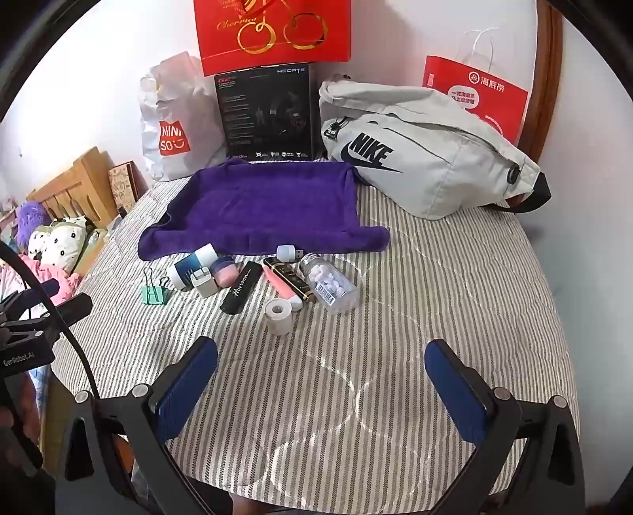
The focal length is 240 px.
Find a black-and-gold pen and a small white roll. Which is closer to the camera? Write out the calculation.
Black-and-gold pen: at (290, 279), depth ≈ 29.2 cm
Small white roll: at (279, 311), depth ≈ 25.9 cm
Comparison: 25.9 < 29.2
Answer: small white roll
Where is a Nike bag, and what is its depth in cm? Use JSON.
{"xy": [419, 158], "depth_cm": 31.9}
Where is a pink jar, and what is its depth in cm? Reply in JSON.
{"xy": [224, 270], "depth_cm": 30.2}
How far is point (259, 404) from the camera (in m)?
0.21
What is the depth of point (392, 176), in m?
0.37
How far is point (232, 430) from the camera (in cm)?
19.4
